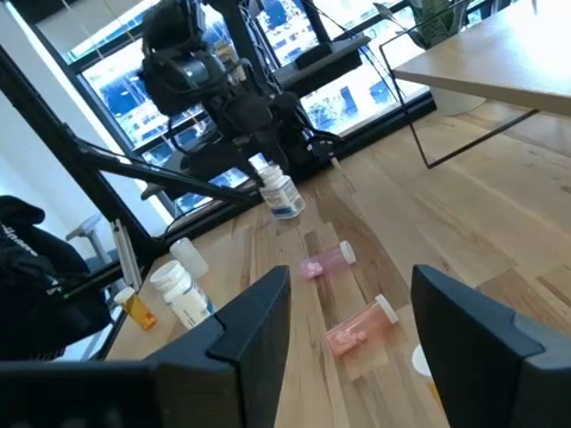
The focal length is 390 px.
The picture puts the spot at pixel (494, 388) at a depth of 6.3 centimeters.
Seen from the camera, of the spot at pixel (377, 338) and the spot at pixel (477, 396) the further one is the spot at pixel (377, 338).
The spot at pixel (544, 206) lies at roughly 34.5 centimeters from the camera.
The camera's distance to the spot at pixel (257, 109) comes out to 53.4 centimeters.
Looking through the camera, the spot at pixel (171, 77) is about 46.2 centimeters away.
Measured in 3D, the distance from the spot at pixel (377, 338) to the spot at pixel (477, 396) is 26.6 centimeters.
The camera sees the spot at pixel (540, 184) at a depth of 37.4 centimeters.
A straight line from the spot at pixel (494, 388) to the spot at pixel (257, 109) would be 50.6 centimeters long.
